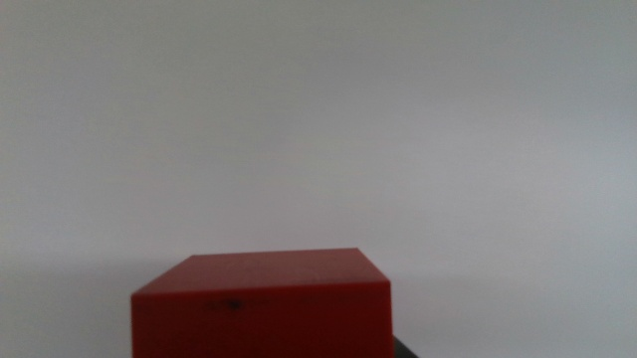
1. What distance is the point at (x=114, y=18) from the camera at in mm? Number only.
155
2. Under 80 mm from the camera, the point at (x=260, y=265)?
no
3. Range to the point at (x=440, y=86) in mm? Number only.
157
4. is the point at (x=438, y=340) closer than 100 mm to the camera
no
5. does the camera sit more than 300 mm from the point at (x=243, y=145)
no
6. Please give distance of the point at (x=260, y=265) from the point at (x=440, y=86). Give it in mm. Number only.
88
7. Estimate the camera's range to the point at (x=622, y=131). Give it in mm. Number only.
157
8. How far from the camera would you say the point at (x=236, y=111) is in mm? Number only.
157
